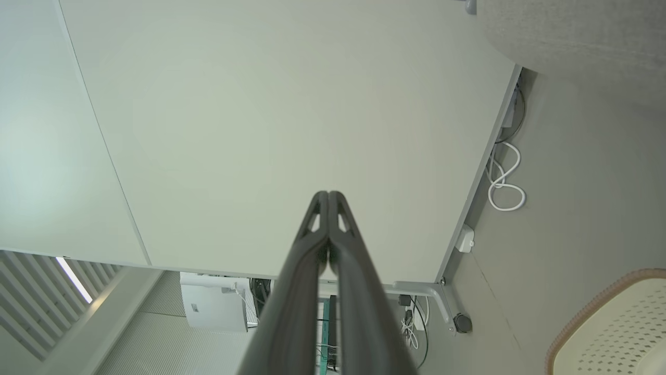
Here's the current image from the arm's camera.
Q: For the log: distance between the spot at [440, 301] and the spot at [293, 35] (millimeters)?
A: Roughly 1019 mm.
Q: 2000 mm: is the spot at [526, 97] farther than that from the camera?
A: no
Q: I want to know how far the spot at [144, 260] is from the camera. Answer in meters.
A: 1.007 m.
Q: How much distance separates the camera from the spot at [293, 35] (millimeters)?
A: It's roughly 601 mm from the lens.
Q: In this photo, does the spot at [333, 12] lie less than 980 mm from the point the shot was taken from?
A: yes
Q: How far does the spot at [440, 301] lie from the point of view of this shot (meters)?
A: The depth is 0.974 m.
